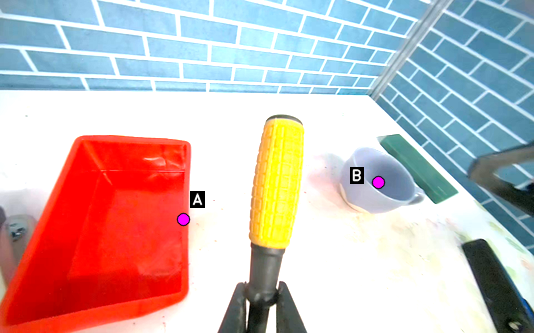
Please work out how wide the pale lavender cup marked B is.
~4.9 in
